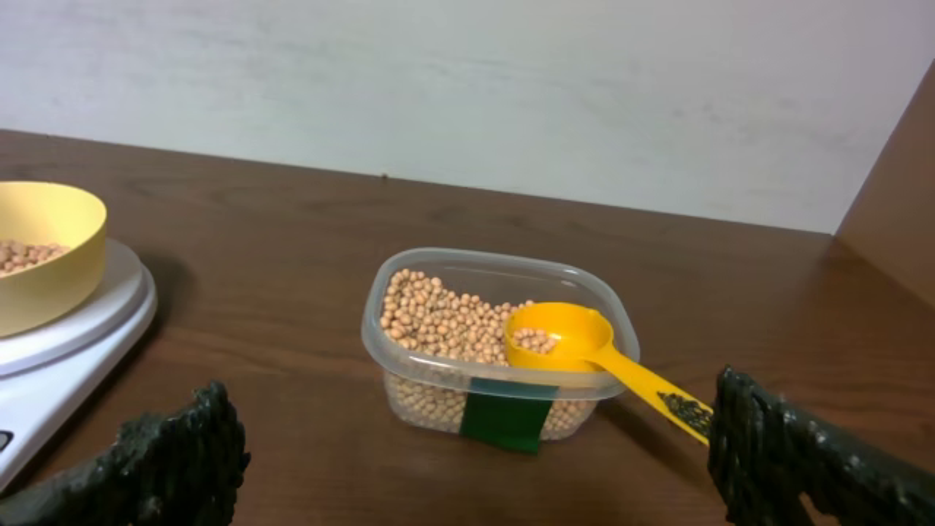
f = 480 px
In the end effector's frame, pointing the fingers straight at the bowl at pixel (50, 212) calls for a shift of 27.0 centimetres to the left and 2.7 centimetres down.
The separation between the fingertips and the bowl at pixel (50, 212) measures 34.8 centimetres.
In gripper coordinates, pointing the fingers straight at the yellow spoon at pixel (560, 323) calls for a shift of 6.2 centimetres to the right and 9.5 centimetres down.
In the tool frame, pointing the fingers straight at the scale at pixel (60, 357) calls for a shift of 22.9 centimetres to the left and 8.9 centimetres down.
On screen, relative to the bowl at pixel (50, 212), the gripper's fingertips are lower.
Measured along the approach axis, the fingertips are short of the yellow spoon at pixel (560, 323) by 19.4 centimetres.
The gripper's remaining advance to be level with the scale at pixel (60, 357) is 14.6 centimetres.
